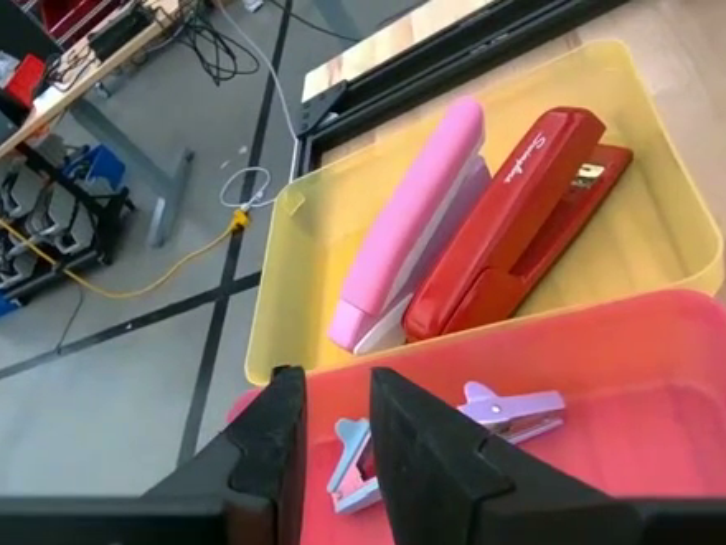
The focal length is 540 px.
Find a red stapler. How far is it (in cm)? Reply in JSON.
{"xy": [560, 172], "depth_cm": 30.2}
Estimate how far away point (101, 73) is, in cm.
192.8
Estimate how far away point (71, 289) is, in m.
2.97
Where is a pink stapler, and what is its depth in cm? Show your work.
Position in the image: (439, 190)
Edges: (352, 351), (481, 109)
Apparent span = sqrt((481 - 352)^2 + (351 - 109)^2) = 274 px
Real span: about 17.0 cm
Distance = focal length * real span / apparent span = 540 * 17.0 / 274 = 33.5 cm
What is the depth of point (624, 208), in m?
0.32
